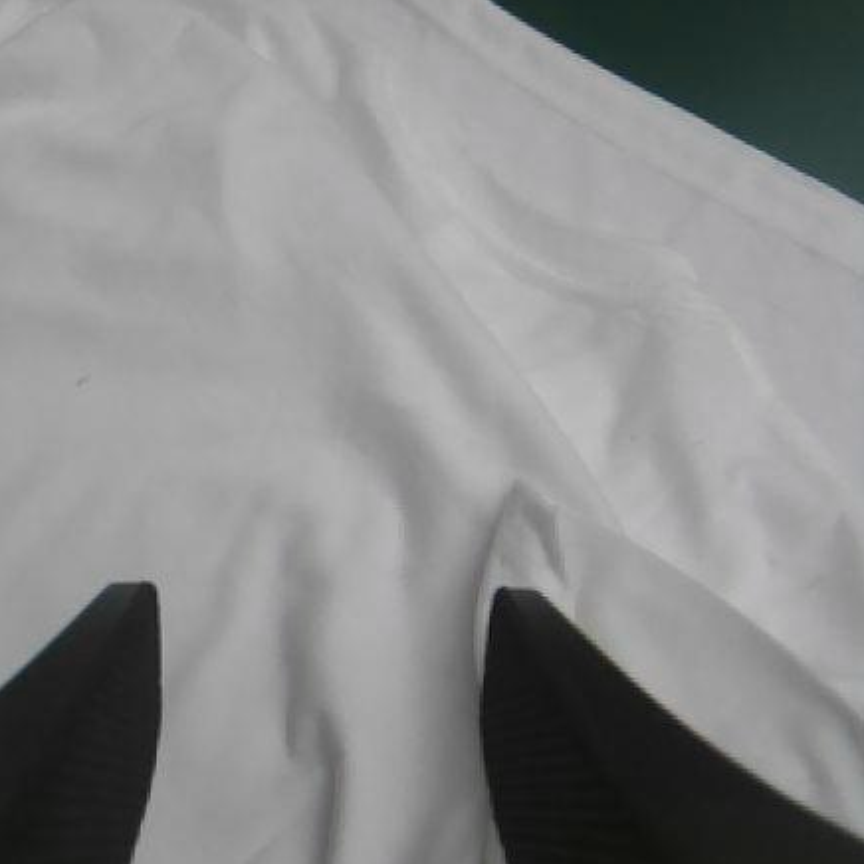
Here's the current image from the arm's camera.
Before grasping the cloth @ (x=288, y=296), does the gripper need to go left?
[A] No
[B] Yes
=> [B] Yes
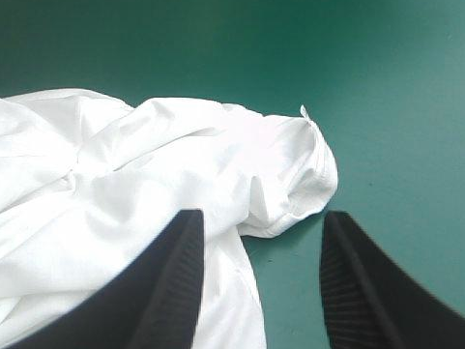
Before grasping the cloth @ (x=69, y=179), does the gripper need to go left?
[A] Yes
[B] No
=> [A] Yes
